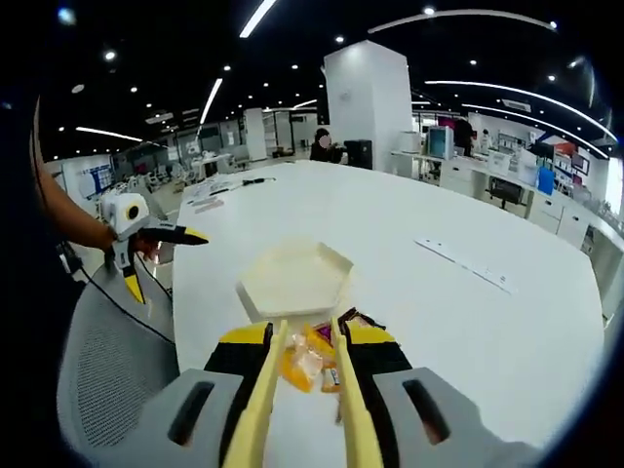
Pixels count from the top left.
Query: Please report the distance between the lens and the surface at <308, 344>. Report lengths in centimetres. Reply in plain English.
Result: The range from the camera to the surface at <308, 344> is 24.9 cm.
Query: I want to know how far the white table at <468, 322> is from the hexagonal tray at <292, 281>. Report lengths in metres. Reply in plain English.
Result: The distance separating the white table at <468, 322> and the hexagonal tray at <292, 281> is roughly 0.340 m.
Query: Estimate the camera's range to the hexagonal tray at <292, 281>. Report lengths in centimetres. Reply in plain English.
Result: The estimated depth of the hexagonal tray at <292, 281> from the camera is 39.5 cm.
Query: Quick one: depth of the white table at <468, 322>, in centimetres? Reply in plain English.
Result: The white table at <468, 322> appears at a camera distance of 24.6 cm.
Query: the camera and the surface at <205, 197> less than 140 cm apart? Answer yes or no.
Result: Yes
